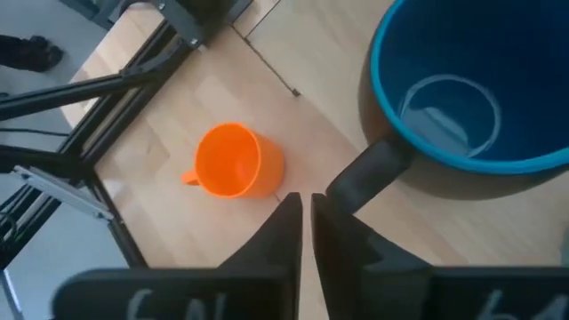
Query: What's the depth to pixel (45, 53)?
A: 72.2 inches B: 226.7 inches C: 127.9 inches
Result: A
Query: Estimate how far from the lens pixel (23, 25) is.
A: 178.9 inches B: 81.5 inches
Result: B
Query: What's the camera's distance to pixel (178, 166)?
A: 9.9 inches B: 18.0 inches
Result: B
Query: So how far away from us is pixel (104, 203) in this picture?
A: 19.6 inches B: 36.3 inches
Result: A
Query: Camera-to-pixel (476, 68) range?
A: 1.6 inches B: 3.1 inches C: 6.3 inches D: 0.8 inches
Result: C
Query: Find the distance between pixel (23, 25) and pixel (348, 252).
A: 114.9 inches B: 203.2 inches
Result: A
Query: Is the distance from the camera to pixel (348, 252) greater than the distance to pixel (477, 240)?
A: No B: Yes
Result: A
